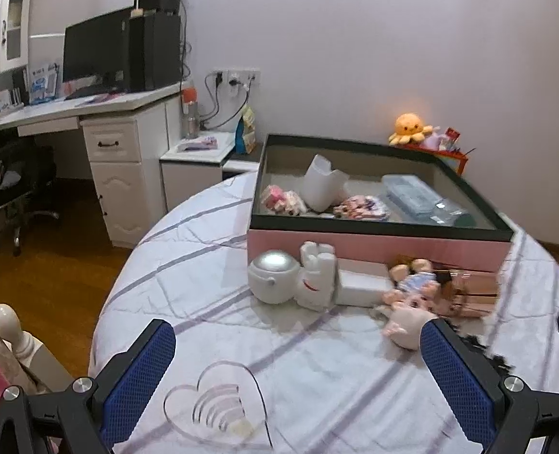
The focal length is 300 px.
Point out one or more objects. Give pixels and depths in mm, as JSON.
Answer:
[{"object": "white block", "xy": [362, 285], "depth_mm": 232}, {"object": "doll", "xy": [413, 285], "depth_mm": 216}, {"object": "round bed", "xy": [326, 439], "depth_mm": 140}]

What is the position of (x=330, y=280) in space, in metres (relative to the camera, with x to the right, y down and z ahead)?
(0.037, 0.039, 0.213)

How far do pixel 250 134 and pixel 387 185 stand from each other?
3.665 feet

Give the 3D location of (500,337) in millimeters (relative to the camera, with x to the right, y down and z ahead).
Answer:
(200, 99, 200)

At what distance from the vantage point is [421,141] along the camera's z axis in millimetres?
1206

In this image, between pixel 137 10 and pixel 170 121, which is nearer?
pixel 137 10

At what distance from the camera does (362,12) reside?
109.4 centimetres

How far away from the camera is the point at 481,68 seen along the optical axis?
3.631ft

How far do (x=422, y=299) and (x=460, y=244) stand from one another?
89 mm

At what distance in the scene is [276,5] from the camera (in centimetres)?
113.0

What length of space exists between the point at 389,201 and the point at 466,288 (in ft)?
0.666

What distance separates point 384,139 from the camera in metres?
1.429

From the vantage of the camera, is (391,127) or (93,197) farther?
(93,197)

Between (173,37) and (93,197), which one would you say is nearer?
(173,37)

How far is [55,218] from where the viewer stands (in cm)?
146.1

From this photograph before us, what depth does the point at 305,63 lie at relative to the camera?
1284 millimetres

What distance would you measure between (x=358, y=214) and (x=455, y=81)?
1397 millimetres

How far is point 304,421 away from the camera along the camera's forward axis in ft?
0.496
